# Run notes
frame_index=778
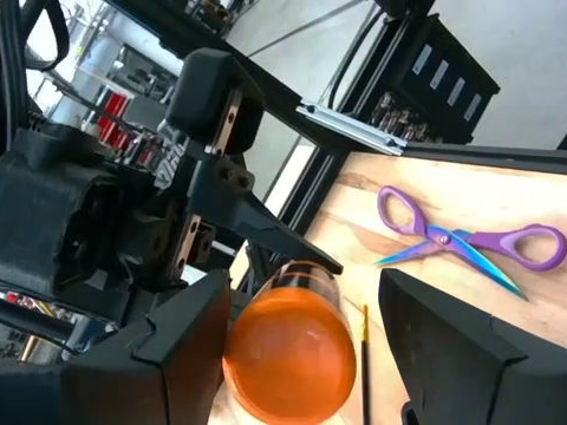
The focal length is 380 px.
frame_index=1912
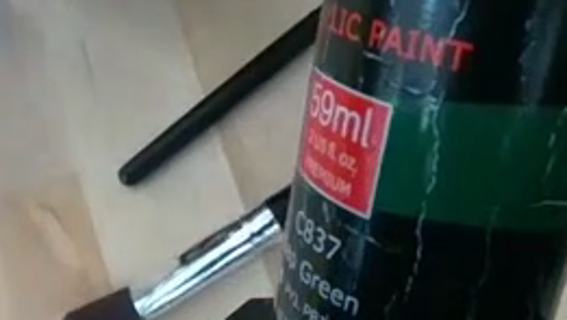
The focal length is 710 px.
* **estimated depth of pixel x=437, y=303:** 7.1 centimeters.
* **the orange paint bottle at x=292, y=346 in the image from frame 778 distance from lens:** 9.3 centimeters.
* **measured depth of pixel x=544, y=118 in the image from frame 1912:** 6.6 centimeters.
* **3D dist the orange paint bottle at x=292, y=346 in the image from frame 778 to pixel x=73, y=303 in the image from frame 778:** 14.0 centimeters.
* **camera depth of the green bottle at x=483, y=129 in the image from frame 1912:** 6.7 centimeters.
